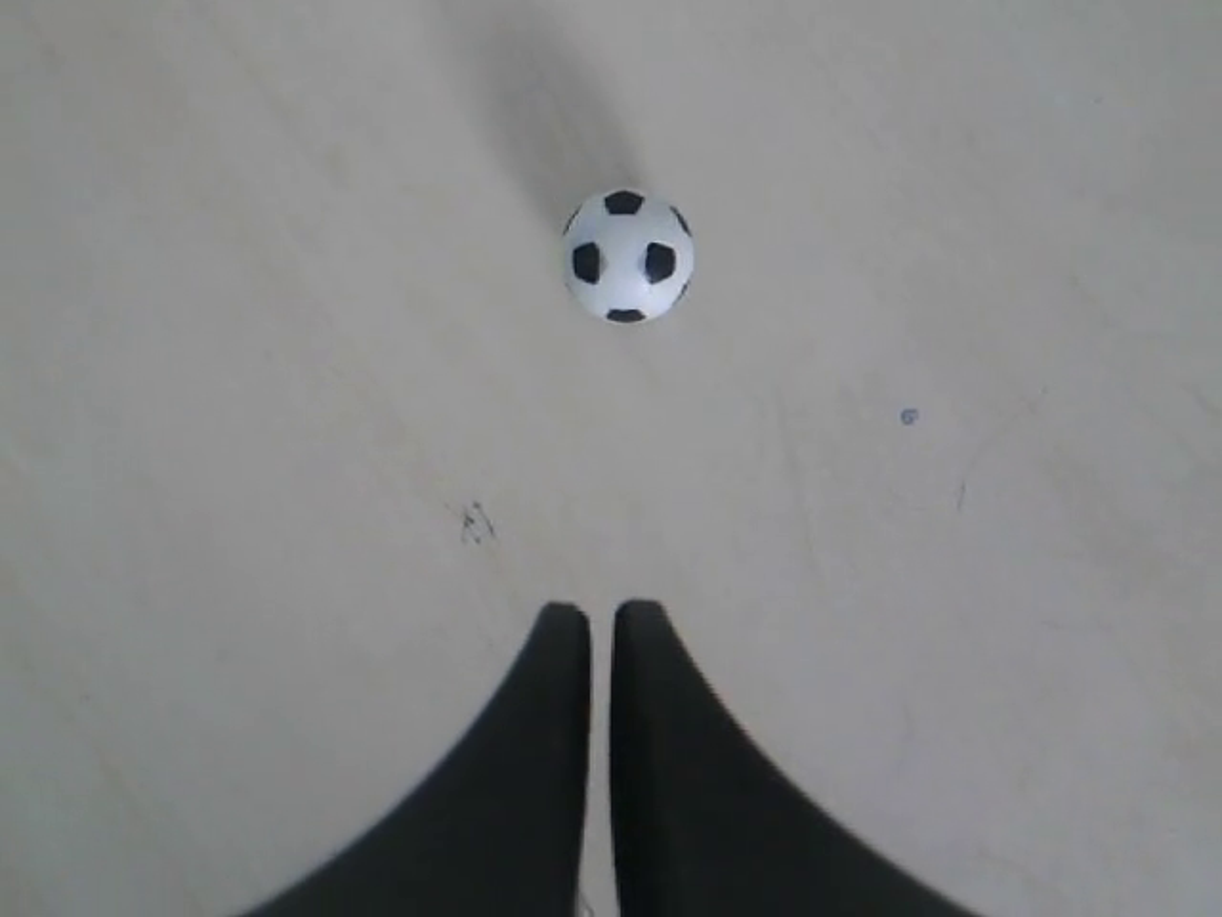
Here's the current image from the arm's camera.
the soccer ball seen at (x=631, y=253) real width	3.2 centimetres
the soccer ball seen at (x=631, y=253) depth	23.0 centimetres
